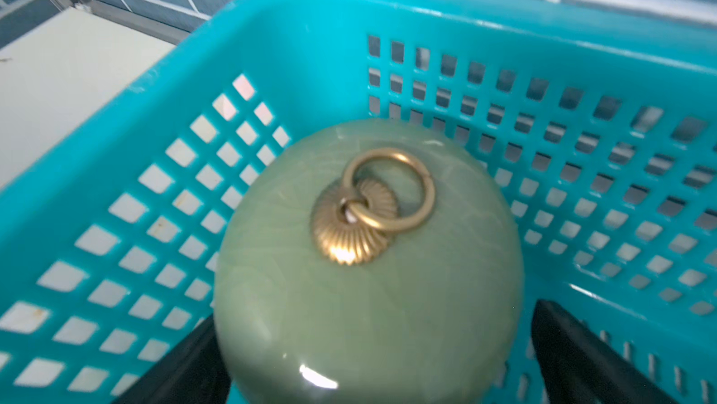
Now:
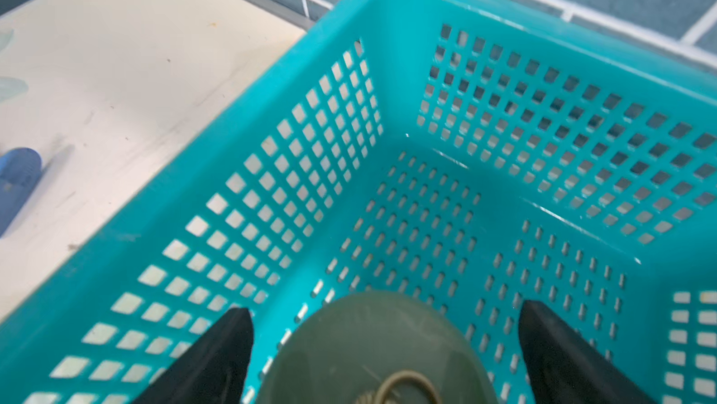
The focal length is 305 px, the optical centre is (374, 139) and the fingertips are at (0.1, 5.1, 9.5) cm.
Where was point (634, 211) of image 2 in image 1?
[710, 283]
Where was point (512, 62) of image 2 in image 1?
[475, 77]
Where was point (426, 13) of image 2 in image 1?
[341, 24]
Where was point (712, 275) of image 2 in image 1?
out of view
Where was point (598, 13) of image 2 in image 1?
out of view
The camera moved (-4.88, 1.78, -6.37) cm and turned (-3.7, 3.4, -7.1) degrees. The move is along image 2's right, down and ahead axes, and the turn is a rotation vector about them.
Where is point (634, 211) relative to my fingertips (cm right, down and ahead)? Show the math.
Match in image 1: (710, 283)
Lens distortion: small
With the camera's turn undone = (710, 283) rotated by (3.7, -3.4, 7.1) degrees = (646, 288)
Disparity in y = 288 − 211 = 77 px
Pixels from centre = 288 − 139 = 149 px
Depth = (focal length × move down − pixels from centre × move ahead) ÷ disparity = (305 × 1.78 − 149 × (-6.37)) ÷ 77 = (542.9 − (-949.13)) ÷ 77 = 1492.03 ÷ 77 = 19.4 cm
Right of the camera ≈ 16.6 cm
Down from the camera ≈ 4.3 cm
Offset = (right, down, depth) − fingertips = (16.6, 4.3, 19.4) − (0.1, 5.1, 9.5) = (16.5, -0.8, 9.9) cm
Is that point where the fingertips would close? no
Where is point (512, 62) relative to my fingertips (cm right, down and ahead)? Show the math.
Match in image 1: (475, 77)
Lens distortion: small
With the camera's turn undone = (475, 77) rotated by (3.7, -3.4, 7.1) degrees = (465, 69)
Disparity in x = 465 − 512 = -47 px
Pixels from centre = 465 − 374 = 91 px
Depth = (focal length × move right − pixels from centre × move ahead) ÷ disparity = (305 × (-4.88) − 91 × (-6.37)) ÷ (-47) = (-1488.4 − (-579.67)) ÷ (-47) = -908.73 ÷ (-47) = 19.3 cm
Right of the camera ≈ 8.7 cm
Down from the camera ≈ -4.5 cm
Offset = (right, down, depth) − fingertips = (8.7, -4.5, 19.3) − (0.1, 5.1, 9.5) = (8.6, -9.6, 9.8) cm
Is that point where the fingertips would close? no
